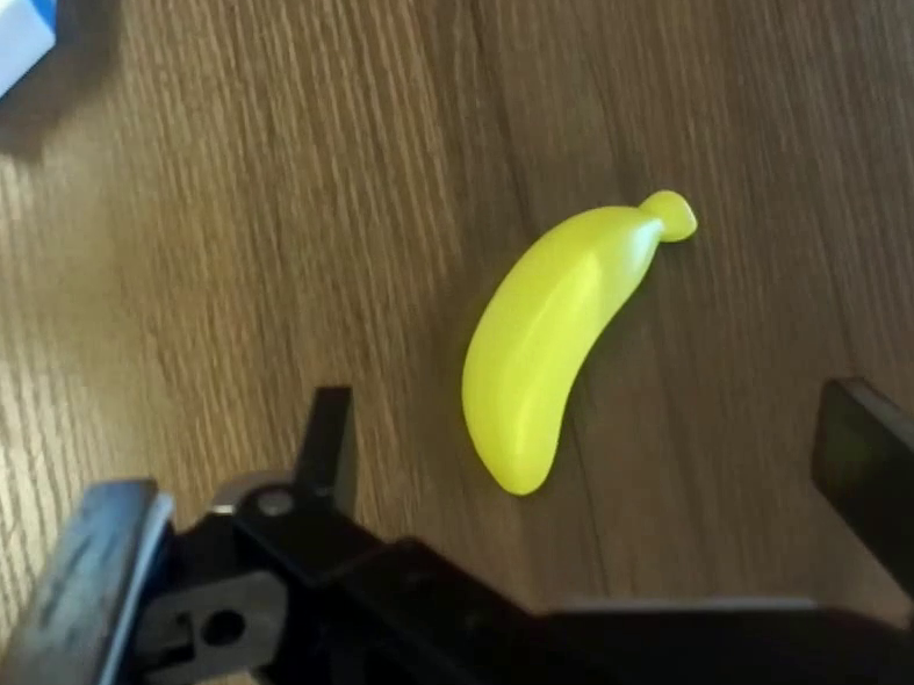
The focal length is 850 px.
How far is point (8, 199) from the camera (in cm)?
23.0
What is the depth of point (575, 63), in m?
0.282
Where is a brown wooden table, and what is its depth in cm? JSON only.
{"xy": [216, 194], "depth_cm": 24.9}
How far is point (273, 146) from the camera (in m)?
0.253
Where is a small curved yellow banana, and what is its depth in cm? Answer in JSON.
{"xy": [548, 332], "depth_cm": 25.6}
